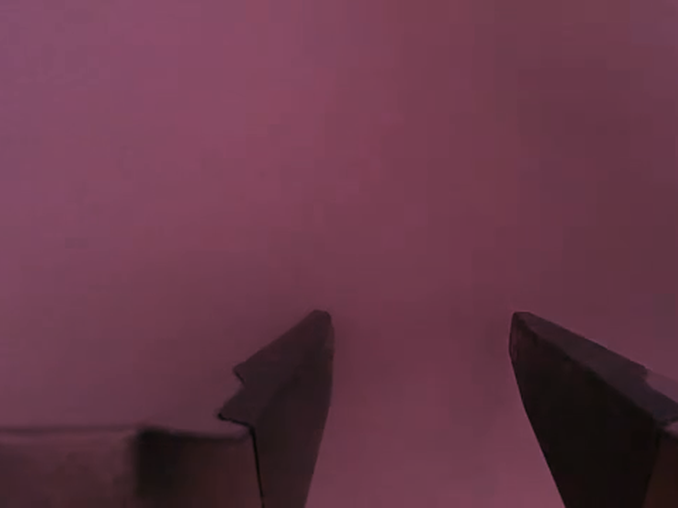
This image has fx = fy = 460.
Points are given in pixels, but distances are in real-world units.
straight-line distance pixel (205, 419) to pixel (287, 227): 50 mm
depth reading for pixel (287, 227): 102 mm
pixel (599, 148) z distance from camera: 116 mm
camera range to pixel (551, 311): 112 mm
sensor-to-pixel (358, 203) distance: 105 mm
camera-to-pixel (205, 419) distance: 60 mm
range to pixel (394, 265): 106 mm
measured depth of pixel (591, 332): 114 mm
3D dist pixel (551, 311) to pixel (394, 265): 43 mm
